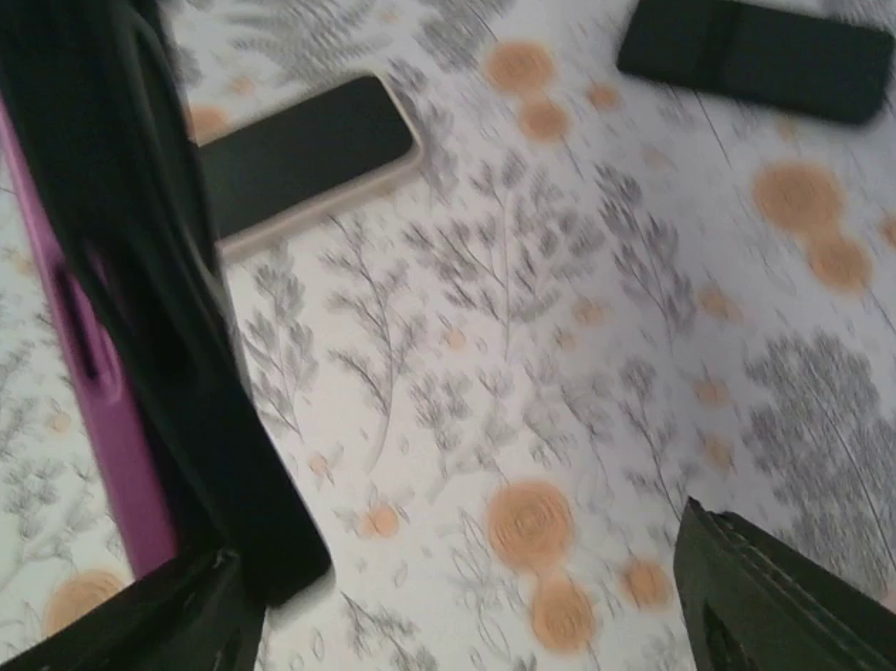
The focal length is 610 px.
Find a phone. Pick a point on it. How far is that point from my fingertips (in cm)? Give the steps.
Where the fingertips would meet: pixel (482, 552), depth ≈ 9.5 cm
Phone: pixel (749, 53), depth ≈ 34.5 cm
Forward = object depth − fingertip depth = 34.5 − 9.5 = 25.0 cm
Right of the fingertips ≈ 15.7 cm
Down from the fingertips ≈ -19.5 cm
Straight-line distance = √(forward² + right² + down²) = √(25.0² + 15.7² + (-19.5)²) = 35.4 cm
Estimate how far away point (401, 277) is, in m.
0.32
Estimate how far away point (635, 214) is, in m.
0.32
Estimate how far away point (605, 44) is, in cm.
36.3
